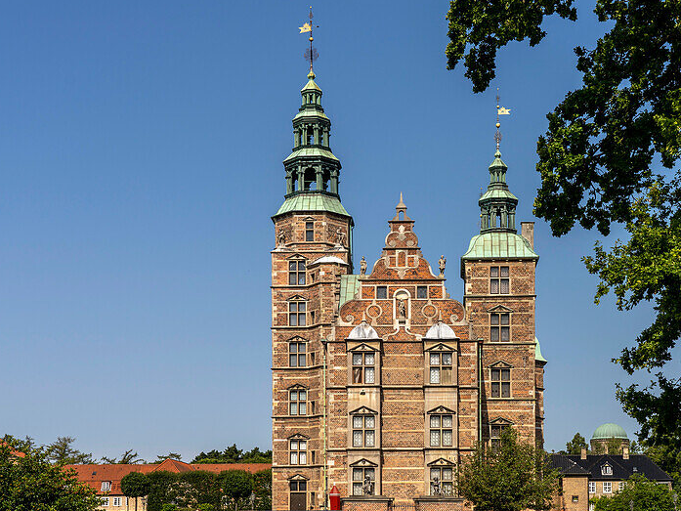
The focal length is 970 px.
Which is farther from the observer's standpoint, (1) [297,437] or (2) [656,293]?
(1) [297,437]

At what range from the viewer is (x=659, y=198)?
20122mm

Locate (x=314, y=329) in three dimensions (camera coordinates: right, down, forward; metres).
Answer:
(-1.36, 3.89, 50.77)

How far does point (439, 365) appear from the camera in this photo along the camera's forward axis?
151ft

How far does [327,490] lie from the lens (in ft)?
155

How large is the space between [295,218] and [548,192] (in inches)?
1262

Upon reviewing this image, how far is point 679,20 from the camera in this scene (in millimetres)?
19511

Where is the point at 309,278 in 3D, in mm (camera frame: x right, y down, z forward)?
(-1643, 1254, 51681)

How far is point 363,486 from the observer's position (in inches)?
1782

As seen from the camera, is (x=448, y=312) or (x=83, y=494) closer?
(x=83, y=494)

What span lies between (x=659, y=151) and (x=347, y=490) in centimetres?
2864

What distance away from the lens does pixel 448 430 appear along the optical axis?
45.6m

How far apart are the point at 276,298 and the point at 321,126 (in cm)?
1040

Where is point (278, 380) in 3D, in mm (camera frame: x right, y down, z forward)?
(-3213, 6567, 51004)

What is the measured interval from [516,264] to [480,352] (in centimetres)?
499

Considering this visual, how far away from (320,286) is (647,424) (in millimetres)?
30876

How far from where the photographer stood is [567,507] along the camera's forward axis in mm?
76757

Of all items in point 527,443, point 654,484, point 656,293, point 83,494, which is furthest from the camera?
point 654,484

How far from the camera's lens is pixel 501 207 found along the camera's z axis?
5219 cm

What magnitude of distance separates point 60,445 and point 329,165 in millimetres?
24630

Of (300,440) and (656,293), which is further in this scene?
(300,440)

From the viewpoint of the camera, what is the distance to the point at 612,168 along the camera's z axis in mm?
21086

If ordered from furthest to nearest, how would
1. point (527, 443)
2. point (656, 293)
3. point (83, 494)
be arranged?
point (527, 443)
point (83, 494)
point (656, 293)
